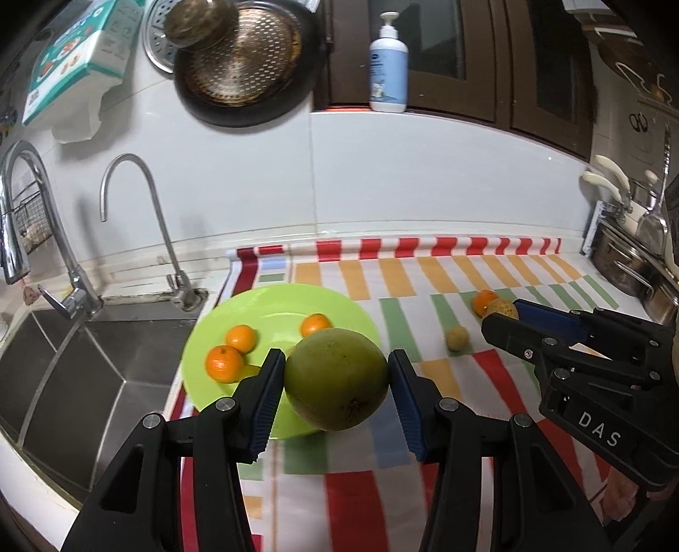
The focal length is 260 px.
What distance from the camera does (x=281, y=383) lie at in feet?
0.350

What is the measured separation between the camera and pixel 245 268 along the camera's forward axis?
435mm

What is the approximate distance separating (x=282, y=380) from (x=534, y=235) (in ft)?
1.989

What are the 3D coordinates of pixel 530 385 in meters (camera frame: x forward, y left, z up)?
(0.221, -0.221, -0.110)

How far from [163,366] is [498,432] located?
0.367 m

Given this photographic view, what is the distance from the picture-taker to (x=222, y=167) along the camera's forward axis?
0.351 m

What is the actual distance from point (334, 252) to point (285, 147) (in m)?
0.189

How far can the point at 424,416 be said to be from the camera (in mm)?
72

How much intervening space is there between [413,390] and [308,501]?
0.513 feet

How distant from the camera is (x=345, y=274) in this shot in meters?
0.410

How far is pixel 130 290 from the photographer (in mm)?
404

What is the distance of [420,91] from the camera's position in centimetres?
35.3

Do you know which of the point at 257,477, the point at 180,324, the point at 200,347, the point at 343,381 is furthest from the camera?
the point at 180,324

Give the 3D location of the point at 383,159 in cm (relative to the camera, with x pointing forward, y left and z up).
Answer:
(36.9, -7.4, 20.2)

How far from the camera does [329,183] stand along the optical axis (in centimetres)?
38.8

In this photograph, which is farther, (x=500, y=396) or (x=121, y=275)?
(x=121, y=275)
